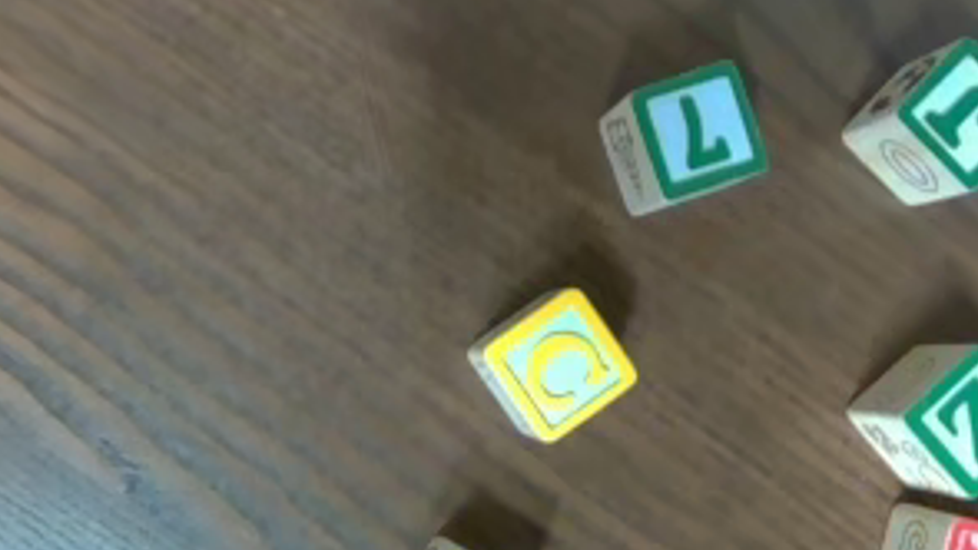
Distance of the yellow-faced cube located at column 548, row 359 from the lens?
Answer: 0.270 m
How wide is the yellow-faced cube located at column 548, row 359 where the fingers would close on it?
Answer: 0.032 m
